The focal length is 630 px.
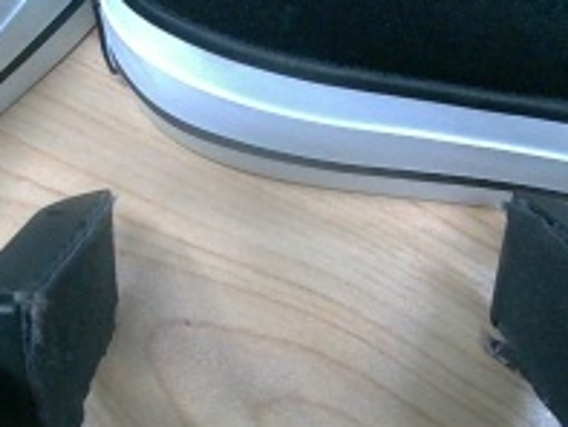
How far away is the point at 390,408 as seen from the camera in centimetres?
10.2

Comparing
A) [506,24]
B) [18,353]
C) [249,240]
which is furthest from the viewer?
[249,240]

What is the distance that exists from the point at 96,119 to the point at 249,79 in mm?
40

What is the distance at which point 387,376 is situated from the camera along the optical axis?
105 millimetres

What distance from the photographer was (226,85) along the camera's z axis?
0.343ft

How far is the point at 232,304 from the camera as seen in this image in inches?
4.31

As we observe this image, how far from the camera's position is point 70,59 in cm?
13.6

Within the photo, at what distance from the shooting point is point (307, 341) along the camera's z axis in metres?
0.107

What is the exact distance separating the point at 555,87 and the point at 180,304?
0.228 ft

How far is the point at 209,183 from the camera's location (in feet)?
0.397

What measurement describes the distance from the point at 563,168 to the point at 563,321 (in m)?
0.032

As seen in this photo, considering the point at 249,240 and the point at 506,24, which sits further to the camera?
the point at 249,240

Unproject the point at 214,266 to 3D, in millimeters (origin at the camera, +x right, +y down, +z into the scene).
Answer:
(-13, 10, 113)

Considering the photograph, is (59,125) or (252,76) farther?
(59,125)

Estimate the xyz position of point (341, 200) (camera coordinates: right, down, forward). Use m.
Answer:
(0.011, -0.002, 0.120)

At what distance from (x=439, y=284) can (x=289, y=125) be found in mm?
39

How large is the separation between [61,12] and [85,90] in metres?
0.017

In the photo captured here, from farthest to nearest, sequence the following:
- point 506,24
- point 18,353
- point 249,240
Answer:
point 249,240 → point 506,24 → point 18,353

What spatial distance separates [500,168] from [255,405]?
0.056 metres

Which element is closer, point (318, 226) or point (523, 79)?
point (523, 79)

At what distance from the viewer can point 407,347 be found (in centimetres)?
10.7

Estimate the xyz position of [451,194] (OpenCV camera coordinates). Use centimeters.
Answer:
(3.1, -0.3, 11.8)

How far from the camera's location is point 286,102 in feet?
0.345
